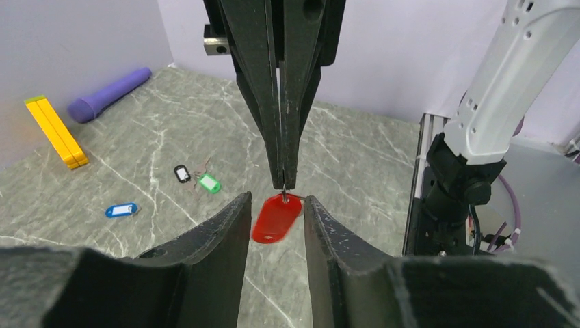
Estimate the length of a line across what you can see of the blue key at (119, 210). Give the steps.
Real size ≈ 5.0 cm
Endpoints: (105, 213), (137, 207)
Size in the image = sqrt((137 - 105)^2 + (213 - 207)^2) = 33 px
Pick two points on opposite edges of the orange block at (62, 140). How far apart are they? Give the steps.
Real size ≈ 14.5 cm
Endpoints: (34, 98), (80, 166)
Size in the image = sqrt((80 - 34)^2 + (166 - 98)^2) = 82 px
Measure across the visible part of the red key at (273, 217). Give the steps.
Real size ≈ 2.0 cm
Endpoints: (260, 211), (292, 226)
Size in the image = sqrt((292 - 260)^2 + (226 - 211)^2) = 35 px
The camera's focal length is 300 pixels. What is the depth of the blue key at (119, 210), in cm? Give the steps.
Depth = focal length * real size / size in the image = 300 * 5.0 / 33 = 45.5 cm
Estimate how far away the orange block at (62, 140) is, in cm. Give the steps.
Depth = focal length * real size / size in the image = 300 * 14.5 / 82 = 53.0 cm
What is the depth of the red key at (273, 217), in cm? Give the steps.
Depth = focal length * real size / size in the image = 300 * 2.0 / 35 = 17.1 cm
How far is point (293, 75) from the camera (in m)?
0.126
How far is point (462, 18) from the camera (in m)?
0.538
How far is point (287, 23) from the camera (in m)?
0.119
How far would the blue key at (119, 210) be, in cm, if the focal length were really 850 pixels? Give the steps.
Depth = focal length * real size / size in the image = 850 * 5.0 / 33 = 128.8 cm
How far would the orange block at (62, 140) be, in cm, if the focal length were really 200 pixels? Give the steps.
Depth = focal length * real size / size in the image = 200 * 14.5 / 82 = 35.4 cm
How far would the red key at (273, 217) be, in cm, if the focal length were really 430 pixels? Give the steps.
Depth = focal length * real size / size in the image = 430 * 2.0 / 35 = 24.6 cm
